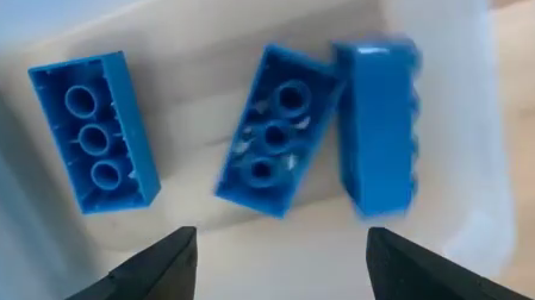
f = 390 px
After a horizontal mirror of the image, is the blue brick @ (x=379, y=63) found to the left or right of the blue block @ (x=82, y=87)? left
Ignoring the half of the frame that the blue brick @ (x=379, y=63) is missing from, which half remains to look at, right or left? right
